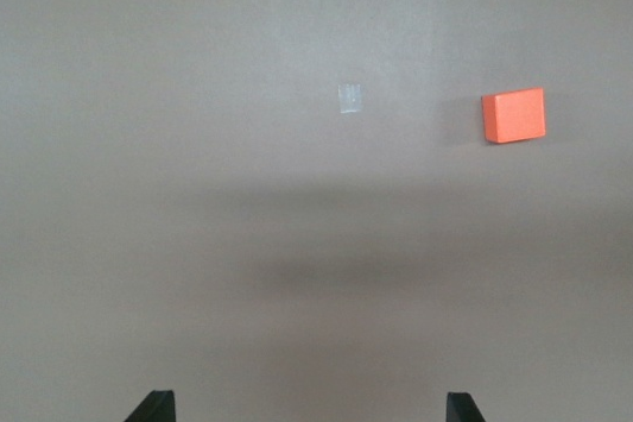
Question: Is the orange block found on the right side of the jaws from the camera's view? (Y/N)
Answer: Y

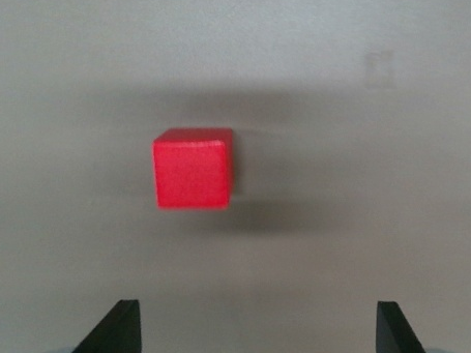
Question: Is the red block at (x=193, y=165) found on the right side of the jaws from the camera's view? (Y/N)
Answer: N

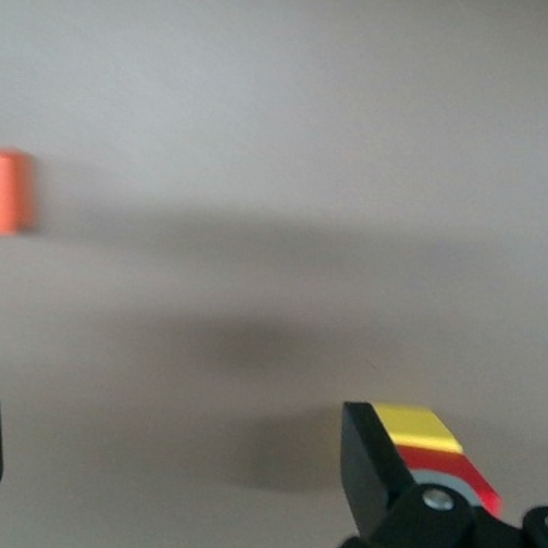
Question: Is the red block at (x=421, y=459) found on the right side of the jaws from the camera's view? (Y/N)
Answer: Y

